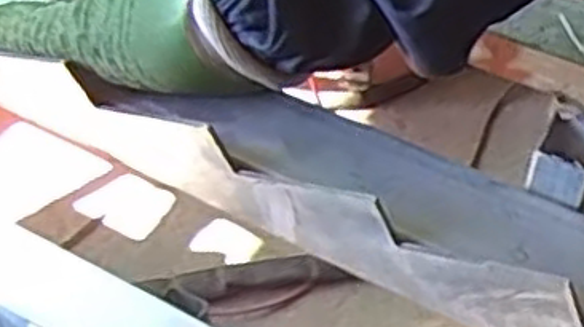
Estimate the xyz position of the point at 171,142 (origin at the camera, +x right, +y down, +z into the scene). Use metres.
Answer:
(-0.056, -0.010, 0.454)

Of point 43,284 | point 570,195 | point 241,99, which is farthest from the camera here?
point 241,99

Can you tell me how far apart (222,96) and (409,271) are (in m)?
0.122

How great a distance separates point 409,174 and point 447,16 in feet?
0.235

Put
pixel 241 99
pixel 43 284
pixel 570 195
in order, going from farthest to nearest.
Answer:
pixel 241 99 → pixel 570 195 → pixel 43 284

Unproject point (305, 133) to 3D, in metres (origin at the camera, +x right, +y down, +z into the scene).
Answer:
(0.006, -0.014, 0.456)

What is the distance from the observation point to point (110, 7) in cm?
44.5

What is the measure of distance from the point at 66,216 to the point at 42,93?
3.215ft

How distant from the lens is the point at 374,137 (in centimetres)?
45.1

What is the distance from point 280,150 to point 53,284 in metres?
0.127

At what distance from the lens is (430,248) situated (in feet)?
1.340

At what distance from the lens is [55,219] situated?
56.09 inches

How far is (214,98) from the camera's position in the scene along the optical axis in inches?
18.30

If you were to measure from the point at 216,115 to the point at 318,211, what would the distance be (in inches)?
2.84

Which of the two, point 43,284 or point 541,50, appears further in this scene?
point 541,50

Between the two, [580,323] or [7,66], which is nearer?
[580,323]

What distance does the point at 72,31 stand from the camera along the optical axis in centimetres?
45.1

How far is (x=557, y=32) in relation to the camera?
0.527m

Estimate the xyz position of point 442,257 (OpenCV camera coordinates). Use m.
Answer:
(0.061, 0.038, 0.402)

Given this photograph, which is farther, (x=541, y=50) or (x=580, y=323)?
(x=541, y=50)

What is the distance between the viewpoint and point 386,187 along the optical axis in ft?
1.396

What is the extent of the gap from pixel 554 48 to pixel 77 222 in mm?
1030

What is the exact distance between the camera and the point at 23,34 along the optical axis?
1.540ft
